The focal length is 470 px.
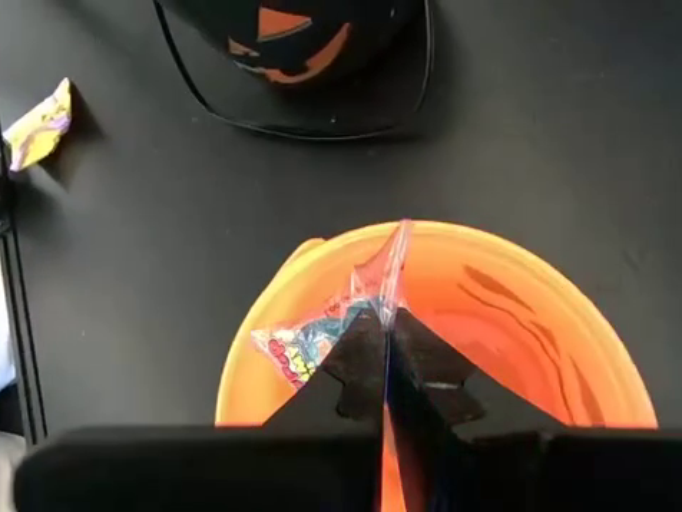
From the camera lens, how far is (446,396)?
0.216 ft

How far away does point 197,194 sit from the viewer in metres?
0.350

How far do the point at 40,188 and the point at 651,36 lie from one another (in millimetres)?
473

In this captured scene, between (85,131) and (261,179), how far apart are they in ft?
0.627

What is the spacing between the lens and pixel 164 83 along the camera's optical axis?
0.385 m

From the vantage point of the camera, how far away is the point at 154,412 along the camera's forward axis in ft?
1.064

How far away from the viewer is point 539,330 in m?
0.205

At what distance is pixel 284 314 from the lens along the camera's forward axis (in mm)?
183

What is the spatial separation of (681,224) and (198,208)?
303 millimetres

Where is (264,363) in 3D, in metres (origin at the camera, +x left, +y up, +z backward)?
(0.030, -0.042, -0.184)

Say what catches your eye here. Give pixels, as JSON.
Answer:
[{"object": "clear-wrapped candy", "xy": [396, 263]}, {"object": "colourful candy", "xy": [293, 349]}, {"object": "orange bowl", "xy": [513, 327]}]

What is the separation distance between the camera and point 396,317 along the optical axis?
96 millimetres

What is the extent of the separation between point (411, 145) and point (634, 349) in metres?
0.169

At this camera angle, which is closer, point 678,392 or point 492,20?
point 678,392

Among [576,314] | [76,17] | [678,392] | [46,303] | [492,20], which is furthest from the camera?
[76,17]

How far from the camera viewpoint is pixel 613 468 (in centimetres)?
3.5

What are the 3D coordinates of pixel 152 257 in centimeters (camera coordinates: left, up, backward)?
(14.3, -0.1, -35.2)

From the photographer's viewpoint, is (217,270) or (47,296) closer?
(217,270)
